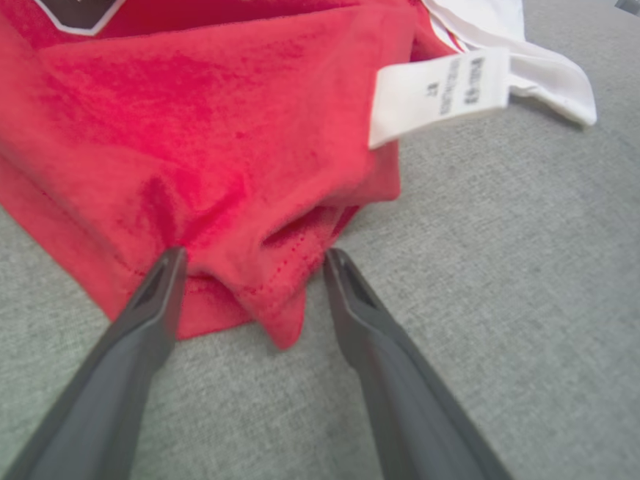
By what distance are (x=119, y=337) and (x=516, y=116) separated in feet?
0.618

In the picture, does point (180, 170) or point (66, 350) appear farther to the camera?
point (180, 170)

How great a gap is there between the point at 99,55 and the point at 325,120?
93 mm

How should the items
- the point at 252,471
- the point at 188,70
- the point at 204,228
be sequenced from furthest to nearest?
the point at 188,70 > the point at 204,228 > the point at 252,471

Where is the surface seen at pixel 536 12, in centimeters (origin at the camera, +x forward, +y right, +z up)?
(28.1, 16.0, 17.0)

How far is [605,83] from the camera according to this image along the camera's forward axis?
8.76 inches

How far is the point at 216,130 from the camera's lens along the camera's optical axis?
12.4 cm

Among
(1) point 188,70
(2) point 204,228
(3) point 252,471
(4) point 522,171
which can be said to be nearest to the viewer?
(3) point 252,471

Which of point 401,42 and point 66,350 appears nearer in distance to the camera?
point 66,350

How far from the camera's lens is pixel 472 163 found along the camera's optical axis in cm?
15.2

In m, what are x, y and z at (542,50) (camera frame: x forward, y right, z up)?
(0.196, 0.114, 0.098)

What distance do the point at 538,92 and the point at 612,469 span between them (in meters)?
0.154

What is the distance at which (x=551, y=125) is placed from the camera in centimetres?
18.1

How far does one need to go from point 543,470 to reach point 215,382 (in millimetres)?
84

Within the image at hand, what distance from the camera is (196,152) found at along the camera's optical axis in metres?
0.119

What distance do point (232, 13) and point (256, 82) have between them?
4.0 cm

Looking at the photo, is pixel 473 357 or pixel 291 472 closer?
pixel 291 472

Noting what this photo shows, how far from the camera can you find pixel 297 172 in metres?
0.104

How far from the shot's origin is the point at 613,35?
0.930 feet

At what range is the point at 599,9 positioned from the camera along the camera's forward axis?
0.331 metres

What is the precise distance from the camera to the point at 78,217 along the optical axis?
88 millimetres

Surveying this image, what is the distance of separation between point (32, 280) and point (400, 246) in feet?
0.359

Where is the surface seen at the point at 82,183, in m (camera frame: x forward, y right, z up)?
(0.088, -0.063, 0.015)
